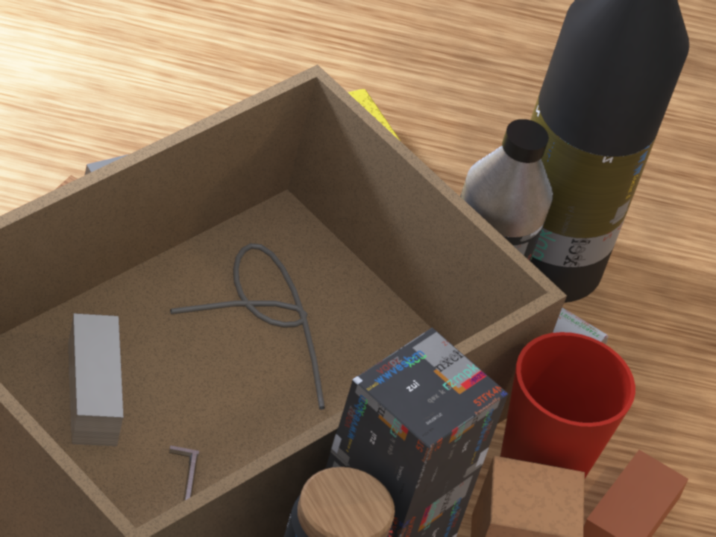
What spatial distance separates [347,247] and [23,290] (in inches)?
10.37

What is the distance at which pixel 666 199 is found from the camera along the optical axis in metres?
2.200

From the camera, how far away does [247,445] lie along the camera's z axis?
1950mm

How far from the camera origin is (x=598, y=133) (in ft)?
6.480

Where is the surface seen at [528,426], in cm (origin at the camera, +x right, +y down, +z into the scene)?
(11.4, 10.5, 190.8)

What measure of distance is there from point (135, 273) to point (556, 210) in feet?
0.993

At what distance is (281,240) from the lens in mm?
2087

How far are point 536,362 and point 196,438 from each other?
23.7 cm

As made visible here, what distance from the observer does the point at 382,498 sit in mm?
1749

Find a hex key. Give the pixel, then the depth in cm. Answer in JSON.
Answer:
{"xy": [191, 468], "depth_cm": 192.1}

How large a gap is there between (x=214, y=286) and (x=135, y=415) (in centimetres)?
13.8

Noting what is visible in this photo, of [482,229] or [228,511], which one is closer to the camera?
[228,511]

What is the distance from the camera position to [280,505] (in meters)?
1.841

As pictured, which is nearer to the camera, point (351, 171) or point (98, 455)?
point (98, 455)

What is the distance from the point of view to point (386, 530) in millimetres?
1735

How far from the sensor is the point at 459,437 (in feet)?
5.730

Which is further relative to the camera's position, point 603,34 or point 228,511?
point 603,34

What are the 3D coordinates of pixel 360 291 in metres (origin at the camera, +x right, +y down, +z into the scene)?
(0.002, 0.017, 2.067)
